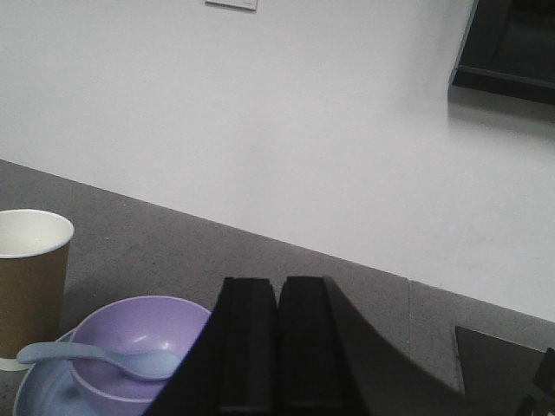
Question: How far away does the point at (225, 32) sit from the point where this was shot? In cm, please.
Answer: About 67.1 cm from the camera.

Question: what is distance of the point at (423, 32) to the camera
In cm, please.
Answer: About 59.4 cm.

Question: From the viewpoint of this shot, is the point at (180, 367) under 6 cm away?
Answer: No

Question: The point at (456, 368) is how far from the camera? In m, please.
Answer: Depth: 0.517 m.

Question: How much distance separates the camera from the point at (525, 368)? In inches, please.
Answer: 20.8 in from the camera.

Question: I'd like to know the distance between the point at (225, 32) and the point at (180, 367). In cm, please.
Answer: It's about 66.0 cm.

